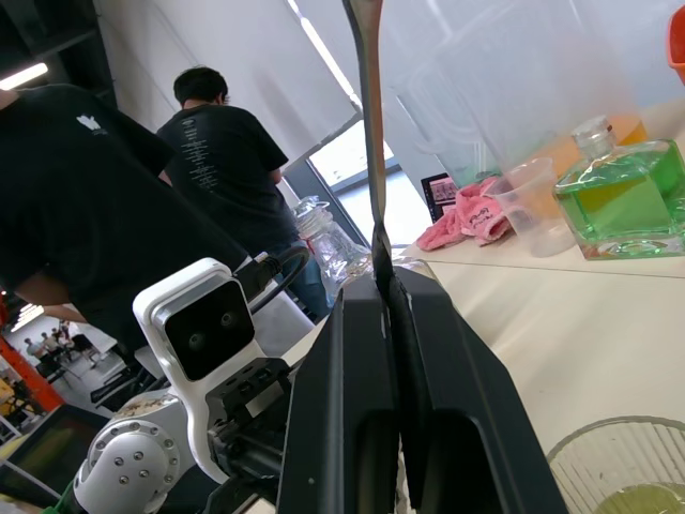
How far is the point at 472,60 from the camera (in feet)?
1.682

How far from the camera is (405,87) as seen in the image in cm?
62.9

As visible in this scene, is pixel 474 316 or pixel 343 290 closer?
pixel 343 290

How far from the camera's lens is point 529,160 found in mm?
542

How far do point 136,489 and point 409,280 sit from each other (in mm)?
256

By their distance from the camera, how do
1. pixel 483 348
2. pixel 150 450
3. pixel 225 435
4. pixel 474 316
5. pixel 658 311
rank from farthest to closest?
pixel 474 316, pixel 658 311, pixel 150 450, pixel 225 435, pixel 483 348

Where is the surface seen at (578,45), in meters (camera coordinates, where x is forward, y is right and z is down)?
(0.465, 0.266, -0.231)

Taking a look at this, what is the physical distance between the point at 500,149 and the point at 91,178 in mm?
823

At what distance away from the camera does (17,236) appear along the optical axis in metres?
0.881

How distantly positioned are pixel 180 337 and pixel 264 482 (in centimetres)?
7.4

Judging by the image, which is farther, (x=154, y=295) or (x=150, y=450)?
(x=150, y=450)

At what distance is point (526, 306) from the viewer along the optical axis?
421 mm

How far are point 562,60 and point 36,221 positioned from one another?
0.992 meters

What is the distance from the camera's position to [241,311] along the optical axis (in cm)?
21.0

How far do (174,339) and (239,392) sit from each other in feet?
0.125

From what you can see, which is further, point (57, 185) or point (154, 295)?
point (57, 185)

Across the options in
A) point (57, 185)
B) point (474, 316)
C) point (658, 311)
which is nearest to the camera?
point (658, 311)

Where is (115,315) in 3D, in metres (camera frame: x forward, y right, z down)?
(0.913, -0.488, 0.135)

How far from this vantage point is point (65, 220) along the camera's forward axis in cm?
89.2

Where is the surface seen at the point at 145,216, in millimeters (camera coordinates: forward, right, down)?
(923, -427, -80)

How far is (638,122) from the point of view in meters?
0.506

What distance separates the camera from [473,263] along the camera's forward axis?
57.0 centimetres

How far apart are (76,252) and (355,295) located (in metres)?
0.998
